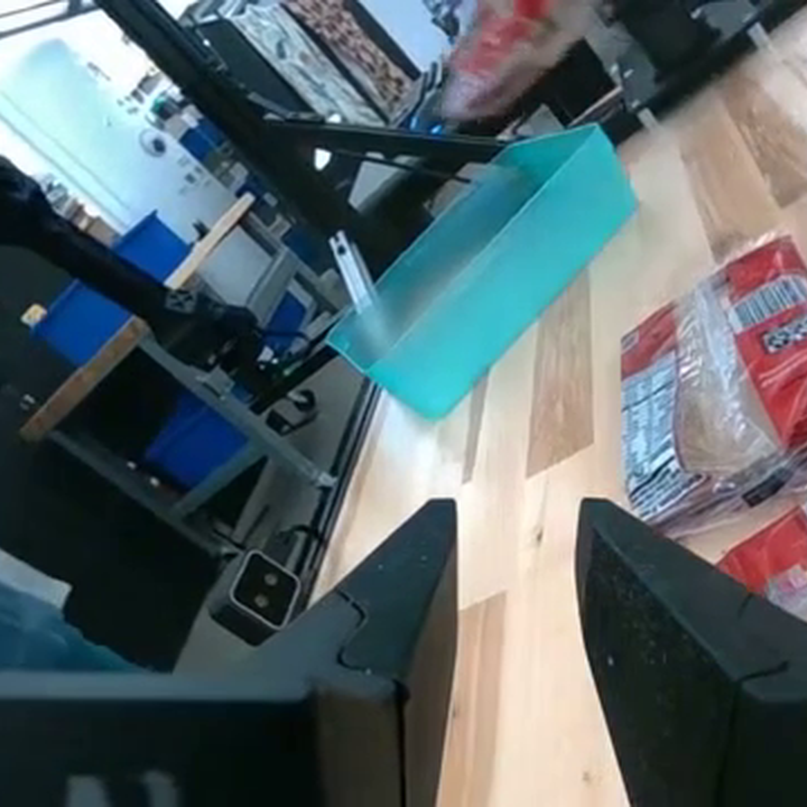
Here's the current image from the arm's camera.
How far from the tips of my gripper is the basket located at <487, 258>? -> 0.433 meters
